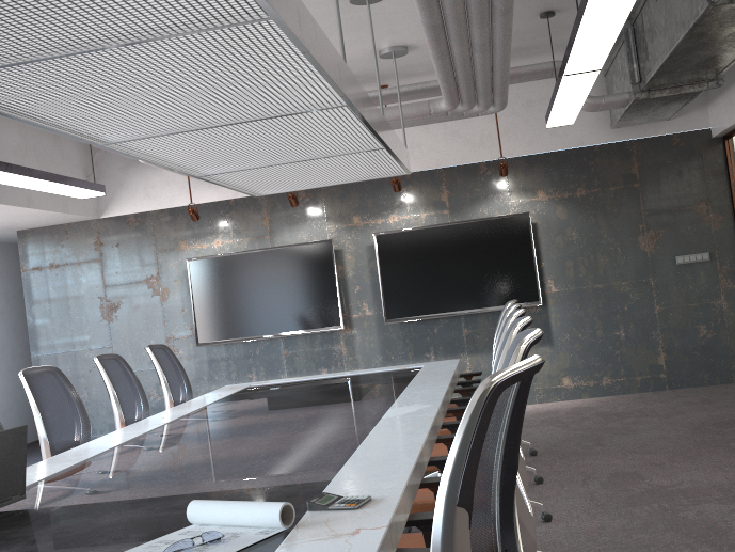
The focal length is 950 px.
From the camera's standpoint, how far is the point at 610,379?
31.7 ft

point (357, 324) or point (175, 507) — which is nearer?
point (175, 507)

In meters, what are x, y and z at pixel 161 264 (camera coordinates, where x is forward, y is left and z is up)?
(10.29, 2.26, 0.13)

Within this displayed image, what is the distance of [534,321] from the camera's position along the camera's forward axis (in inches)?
384

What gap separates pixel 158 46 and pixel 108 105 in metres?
0.88

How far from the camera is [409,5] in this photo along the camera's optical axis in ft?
22.2

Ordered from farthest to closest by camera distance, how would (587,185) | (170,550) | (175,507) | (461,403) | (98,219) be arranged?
(98,219), (587,185), (461,403), (175,507), (170,550)

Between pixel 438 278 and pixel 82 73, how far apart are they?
6.53 meters

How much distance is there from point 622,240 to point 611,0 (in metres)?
5.87

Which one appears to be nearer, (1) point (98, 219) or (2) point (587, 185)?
(2) point (587, 185)

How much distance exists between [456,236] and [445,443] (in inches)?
215

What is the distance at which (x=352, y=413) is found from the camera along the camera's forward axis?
192 inches

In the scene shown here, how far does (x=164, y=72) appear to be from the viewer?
12.1 feet

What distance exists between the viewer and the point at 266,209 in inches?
399

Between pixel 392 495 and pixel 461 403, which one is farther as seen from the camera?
pixel 461 403

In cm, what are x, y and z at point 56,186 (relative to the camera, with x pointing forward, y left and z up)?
(709, 236, 68)

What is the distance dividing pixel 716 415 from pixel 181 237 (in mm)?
5666

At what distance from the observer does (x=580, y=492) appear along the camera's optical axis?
574 cm

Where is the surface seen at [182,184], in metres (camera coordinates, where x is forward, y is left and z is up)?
(10.26, 2.01, 1.00)

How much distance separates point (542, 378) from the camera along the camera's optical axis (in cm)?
974

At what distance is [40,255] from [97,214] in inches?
33.0

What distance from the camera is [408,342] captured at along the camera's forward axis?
32.6 ft

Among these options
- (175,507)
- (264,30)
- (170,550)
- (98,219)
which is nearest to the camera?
(170,550)
